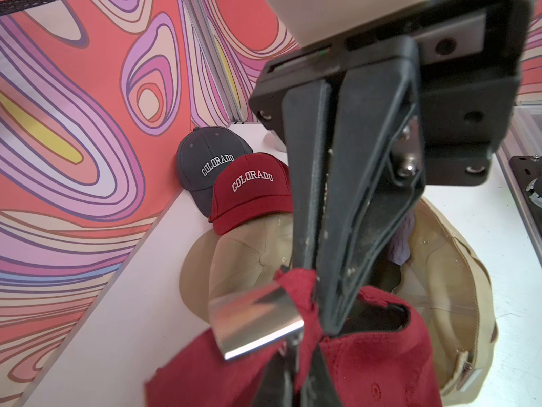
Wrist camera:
Can you tell how far the spot at (319,134) is from the camera? -> Approximately 8.3 centimetres.
Give the 3D distance separating the spot at (319,134) and the spot at (133,109). -> They're about 58.0 centimetres apart.
Work out which of the spot at (448,302) and the spot at (524,311) is closer to the camera. -> The nearer one is the spot at (448,302).
How much larger is the depth of the spot at (156,291) than that of the spot at (374,57)? -> Roughly 36.9 centimetres farther from the camera.
What's the z-distance of the spot at (133,109) from the camera? -> It's 53.5 centimetres away.
Please report the distance between the lens and the spot at (303,149). -> The spot at (303,149) sits about 8.5 centimetres away.
Can you estimate how far the spot at (303,149) is from the spot at (448,302)? -> It comes to 25.9 centimetres.
Using depth, how far is the spot at (524,311) from the spot at (156,291)? -> 56.6 centimetres
